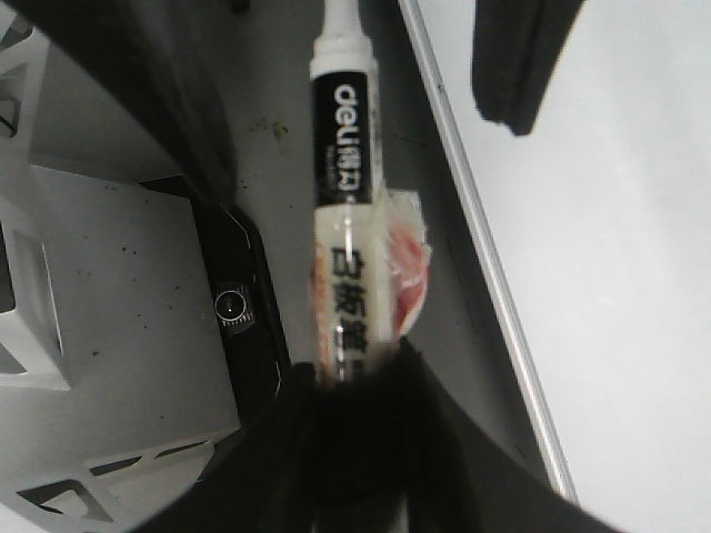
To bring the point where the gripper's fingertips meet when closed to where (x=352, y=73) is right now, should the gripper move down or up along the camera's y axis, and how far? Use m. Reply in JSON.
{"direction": "up", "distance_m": 0.070}

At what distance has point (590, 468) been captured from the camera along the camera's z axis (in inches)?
14.95

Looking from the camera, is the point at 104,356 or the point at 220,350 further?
the point at 220,350

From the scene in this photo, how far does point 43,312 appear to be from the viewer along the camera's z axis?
1.598 feet

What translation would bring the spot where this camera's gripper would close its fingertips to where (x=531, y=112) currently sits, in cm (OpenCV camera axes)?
(3.8, -6.4, 0.9)

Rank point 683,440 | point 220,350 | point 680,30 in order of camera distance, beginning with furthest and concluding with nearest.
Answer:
point 220,350
point 683,440
point 680,30

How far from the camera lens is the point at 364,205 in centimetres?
11.6

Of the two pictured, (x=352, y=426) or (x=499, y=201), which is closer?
(x=352, y=426)

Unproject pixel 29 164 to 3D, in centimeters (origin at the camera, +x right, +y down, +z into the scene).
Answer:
(-31.1, -8.6, 53.3)

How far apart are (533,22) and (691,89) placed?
254 mm

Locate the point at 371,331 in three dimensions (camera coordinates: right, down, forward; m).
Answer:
(0.004, 0.016, 0.114)

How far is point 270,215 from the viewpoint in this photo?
1.112m

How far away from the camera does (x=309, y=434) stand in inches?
3.26

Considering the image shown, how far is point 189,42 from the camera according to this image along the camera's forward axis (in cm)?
11.1

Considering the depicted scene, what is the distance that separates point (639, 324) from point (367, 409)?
11.92 inches

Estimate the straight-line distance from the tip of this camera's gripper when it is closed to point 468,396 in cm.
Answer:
99.3

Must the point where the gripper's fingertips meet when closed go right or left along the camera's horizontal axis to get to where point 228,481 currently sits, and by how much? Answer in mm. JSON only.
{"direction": "left", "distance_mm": 19}

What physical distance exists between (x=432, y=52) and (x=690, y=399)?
30.6 cm

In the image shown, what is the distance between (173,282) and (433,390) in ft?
2.327

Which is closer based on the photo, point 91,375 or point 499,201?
point 499,201

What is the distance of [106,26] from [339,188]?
5.1 centimetres

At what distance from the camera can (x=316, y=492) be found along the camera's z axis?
0.223 ft

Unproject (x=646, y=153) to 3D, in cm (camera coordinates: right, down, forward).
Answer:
(17.3, -5.9, 32.6)

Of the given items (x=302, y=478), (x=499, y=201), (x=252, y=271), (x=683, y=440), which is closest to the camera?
(x=302, y=478)

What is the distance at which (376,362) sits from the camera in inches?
4.48

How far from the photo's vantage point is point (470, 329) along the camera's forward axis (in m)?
1.079

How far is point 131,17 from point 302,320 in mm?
1012
